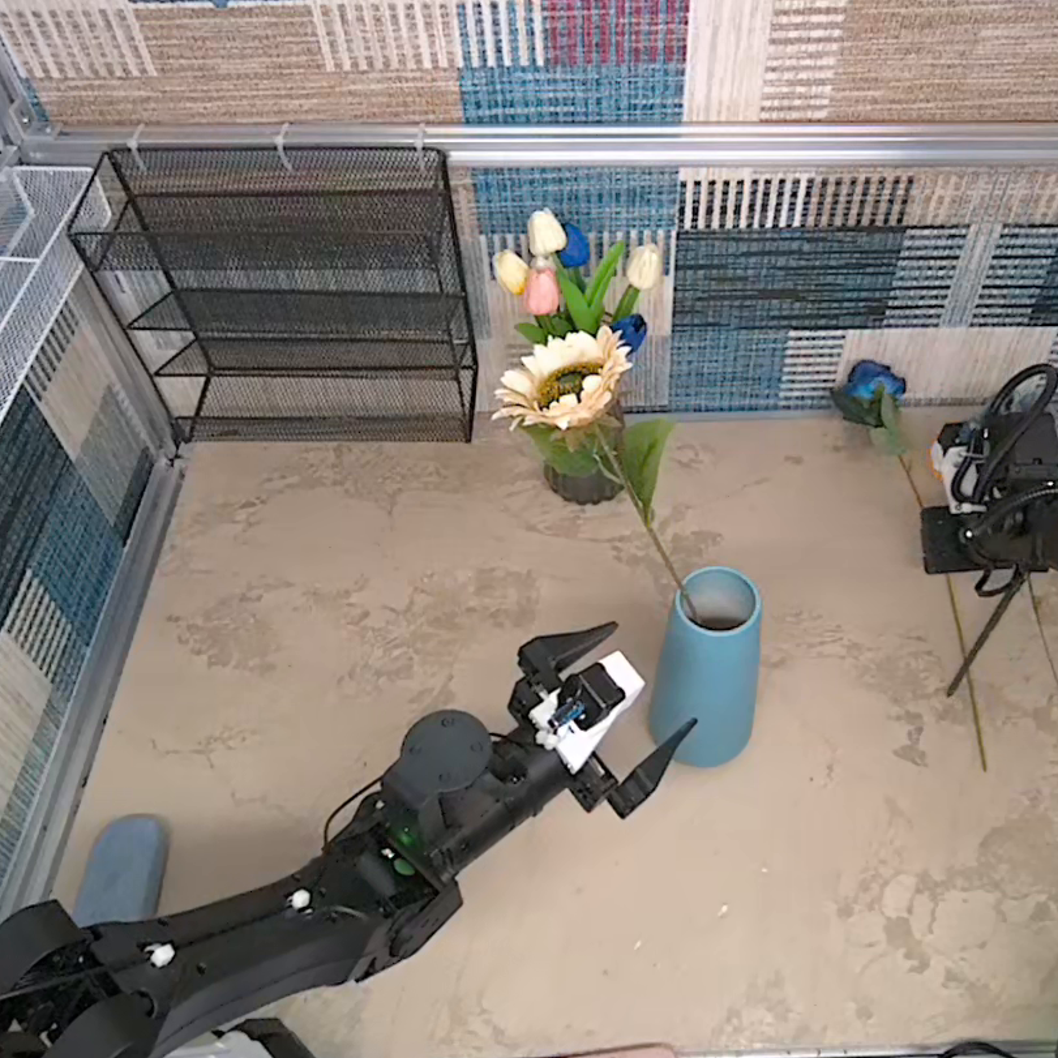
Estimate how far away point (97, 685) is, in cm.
104.2
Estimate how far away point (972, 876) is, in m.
0.880
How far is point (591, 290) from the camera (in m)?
0.954
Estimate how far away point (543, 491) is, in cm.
115.7
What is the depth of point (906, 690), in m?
0.998
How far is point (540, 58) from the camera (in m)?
0.923
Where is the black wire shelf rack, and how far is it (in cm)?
(265, 294), 113.0 cm
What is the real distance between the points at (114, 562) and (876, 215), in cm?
95.0
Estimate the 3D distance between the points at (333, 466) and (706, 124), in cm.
58.1
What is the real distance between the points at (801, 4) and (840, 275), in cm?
32.4
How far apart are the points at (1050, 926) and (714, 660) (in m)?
0.379
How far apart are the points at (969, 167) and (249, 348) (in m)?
0.835
